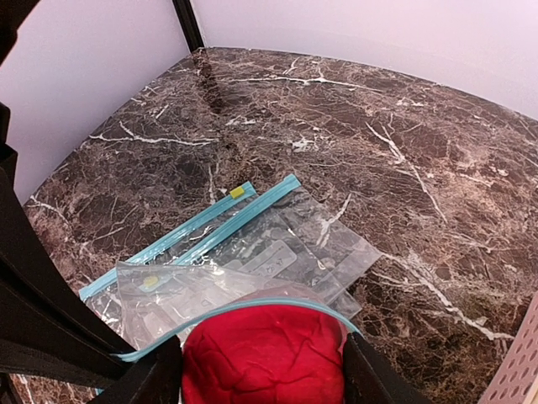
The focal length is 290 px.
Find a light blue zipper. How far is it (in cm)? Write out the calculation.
Position in the image: (290, 183)
Opposite edges: (176, 265), (297, 178)
Span in pixels = √((297 - 176)² + (265 - 178)²) = 149 px
Physical span ≈ 15.6 cm
Distance from the camera = focal length · physical span / span in pixels = 290 · 15.6 / 149 = 30.4 cm
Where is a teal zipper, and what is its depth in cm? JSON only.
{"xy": [131, 357], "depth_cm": 7.2}
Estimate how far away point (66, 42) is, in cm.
40.7
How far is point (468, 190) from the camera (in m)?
0.265
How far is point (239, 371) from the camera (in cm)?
7.8
